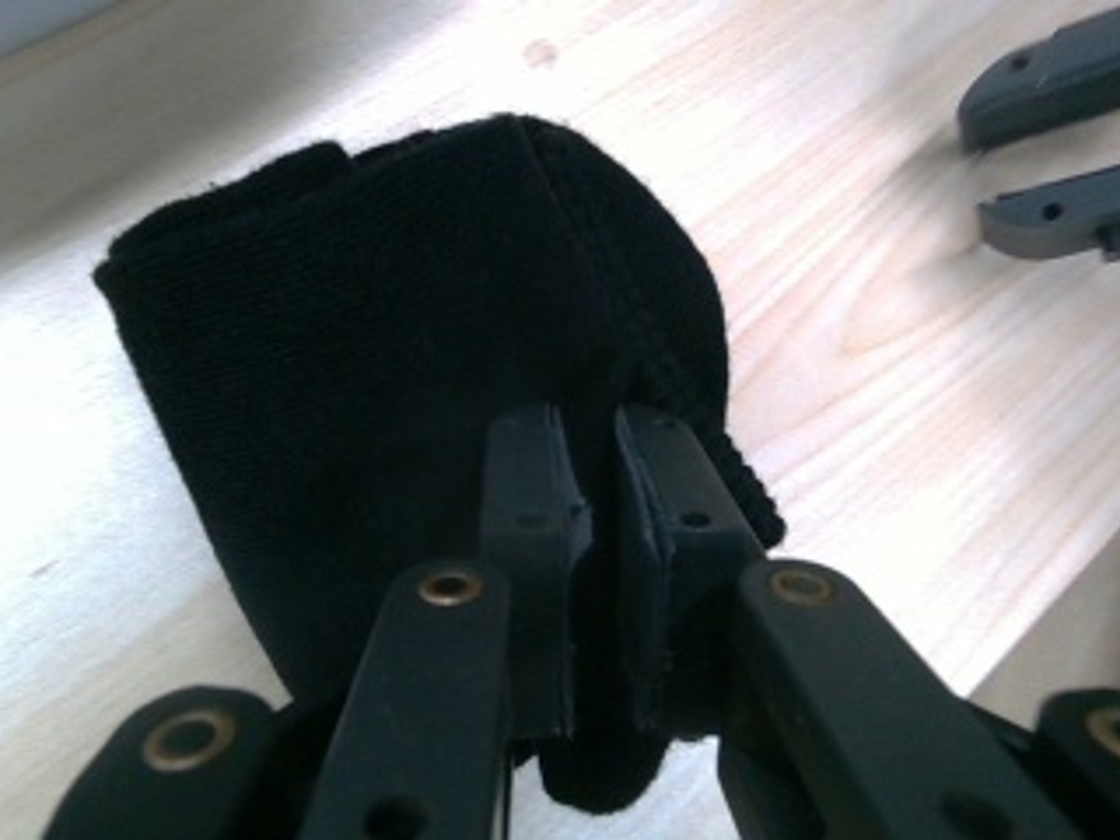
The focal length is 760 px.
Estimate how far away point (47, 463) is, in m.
0.12
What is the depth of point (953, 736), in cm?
5.3
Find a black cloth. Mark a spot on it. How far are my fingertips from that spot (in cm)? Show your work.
Where the fingertips would meet: at (572, 470), depth ~ 11.4 cm
Black cloth: at (421, 285), depth ~ 9.9 cm
Ahead = object depth - fingertip depth = 9.9 - 11.4 = -1.5 cm
Right of the fingertips ~ -2.1 cm
Down from the fingertips ~ -2.5 cm
Distance = sqrt(ahead**2 + right**2 + down**2) = sqrt((-1.5)**2 + (-2.1)**2 + (-2.5)**2) = 3.6 cm
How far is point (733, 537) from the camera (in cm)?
7.5
